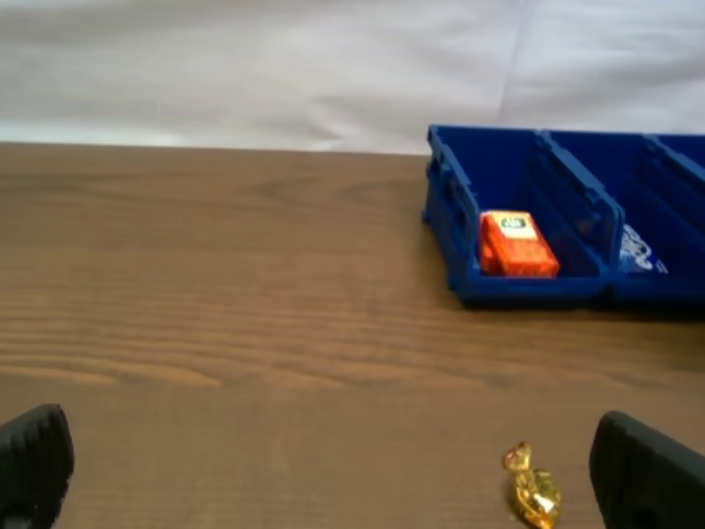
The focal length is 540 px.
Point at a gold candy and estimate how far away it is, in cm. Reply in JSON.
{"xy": [537, 496], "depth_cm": 25.4}
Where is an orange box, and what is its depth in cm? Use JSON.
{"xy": [515, 251], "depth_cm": 37.4}
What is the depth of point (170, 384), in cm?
31.7
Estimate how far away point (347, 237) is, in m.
0.46
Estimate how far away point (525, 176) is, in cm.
47.3
